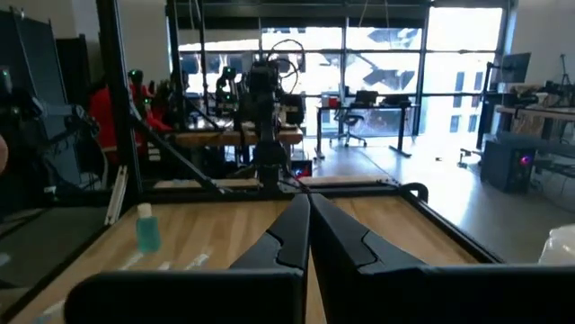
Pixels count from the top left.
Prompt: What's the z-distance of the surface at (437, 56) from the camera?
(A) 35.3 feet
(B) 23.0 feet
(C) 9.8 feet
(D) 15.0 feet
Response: (D) 15.0 feet

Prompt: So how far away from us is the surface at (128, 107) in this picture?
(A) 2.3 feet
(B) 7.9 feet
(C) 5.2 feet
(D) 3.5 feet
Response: (A) 2.3 feet

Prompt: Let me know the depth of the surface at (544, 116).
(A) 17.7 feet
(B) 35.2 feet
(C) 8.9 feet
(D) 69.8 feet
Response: (C) 8.9 feet

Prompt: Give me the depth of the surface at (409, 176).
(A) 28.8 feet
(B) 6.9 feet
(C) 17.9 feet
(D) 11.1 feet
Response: (D) 11.1 feet

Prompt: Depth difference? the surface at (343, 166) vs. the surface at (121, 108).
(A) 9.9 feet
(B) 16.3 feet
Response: (A) 9.9 feet

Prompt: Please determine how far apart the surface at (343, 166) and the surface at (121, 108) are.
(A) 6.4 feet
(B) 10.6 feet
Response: (B) 10.6 feet

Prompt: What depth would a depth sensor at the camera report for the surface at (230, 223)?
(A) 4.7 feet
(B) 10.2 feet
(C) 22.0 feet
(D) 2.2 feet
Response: (D) 2.2 feet

